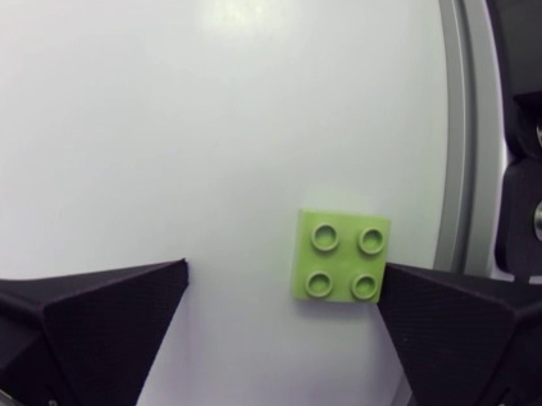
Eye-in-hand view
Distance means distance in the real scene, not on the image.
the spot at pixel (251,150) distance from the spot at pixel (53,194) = 0.104 metres.
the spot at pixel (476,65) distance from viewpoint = 0.084 metres.
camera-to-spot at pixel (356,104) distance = 0.110 metres.
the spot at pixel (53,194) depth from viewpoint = 0.117 metres.
